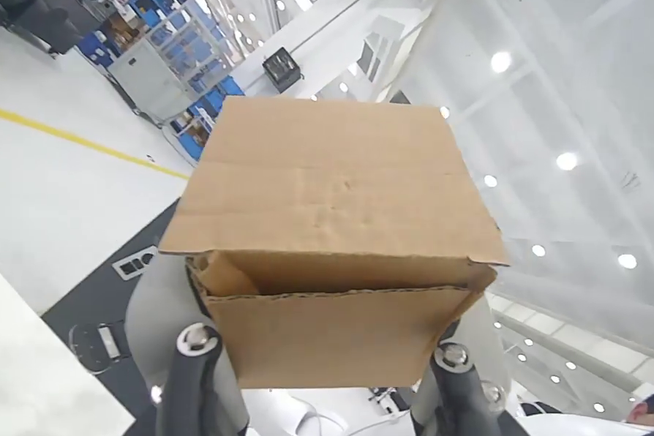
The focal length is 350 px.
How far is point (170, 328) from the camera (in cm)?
8.9
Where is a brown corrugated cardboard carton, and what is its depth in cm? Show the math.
Location: (337, 232)
Edge pixels: (161, 242), (501, 242)
Span in the image = 501 − 161 = 340 px
Physical span ≈ 8.4 cm
Distance from the camera = focal length × physical span / span in the image = 350 × 8.4 / 340 = 8.6 cm
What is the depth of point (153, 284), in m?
0.090
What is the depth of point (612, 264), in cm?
607.9
